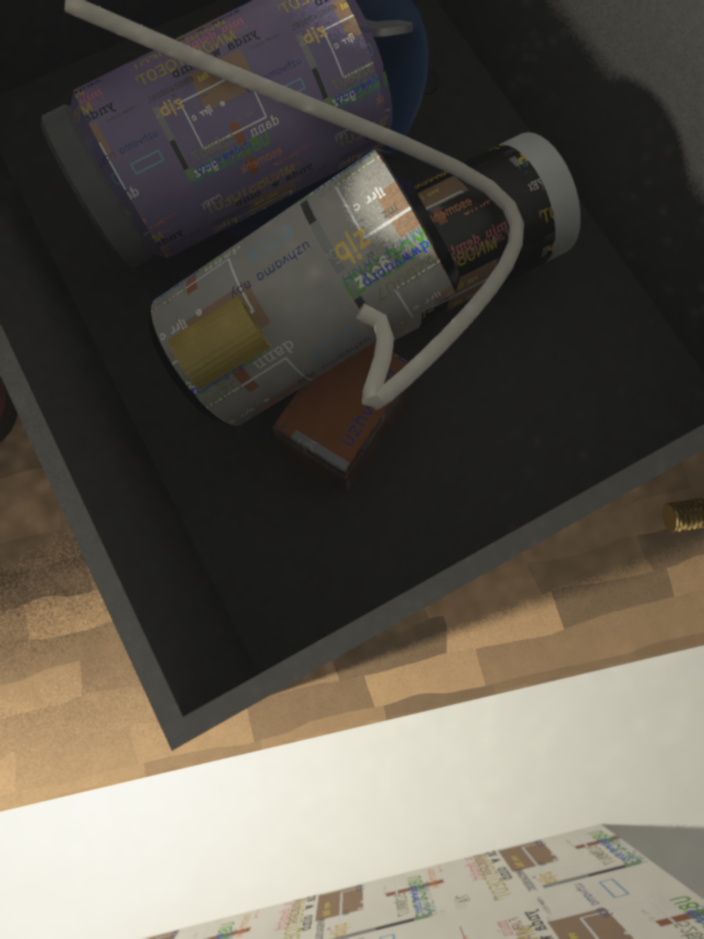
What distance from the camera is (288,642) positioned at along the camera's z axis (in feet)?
1.151

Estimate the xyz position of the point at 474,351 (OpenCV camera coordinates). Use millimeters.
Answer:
(68, -66, 388)

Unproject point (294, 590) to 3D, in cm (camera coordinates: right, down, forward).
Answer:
(-2.9, 6.2, 35.7)

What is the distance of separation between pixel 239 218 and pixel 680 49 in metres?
0.208

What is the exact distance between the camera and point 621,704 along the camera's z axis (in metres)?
1.007

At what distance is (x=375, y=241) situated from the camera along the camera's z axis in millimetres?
264

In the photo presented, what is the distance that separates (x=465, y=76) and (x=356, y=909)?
2.957 ft

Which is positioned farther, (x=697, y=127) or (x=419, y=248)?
(x=697, y=127)

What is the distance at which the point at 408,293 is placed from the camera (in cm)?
27.7

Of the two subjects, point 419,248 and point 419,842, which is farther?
point 419,842

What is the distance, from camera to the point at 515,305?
395mm

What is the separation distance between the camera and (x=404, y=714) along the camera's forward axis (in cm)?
34.6

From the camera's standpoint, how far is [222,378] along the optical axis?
285 millimetres

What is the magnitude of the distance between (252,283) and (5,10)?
26.4 centimetres

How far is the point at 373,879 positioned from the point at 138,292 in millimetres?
877

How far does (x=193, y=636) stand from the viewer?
0.811 feet

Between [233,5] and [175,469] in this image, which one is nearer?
[175,469]
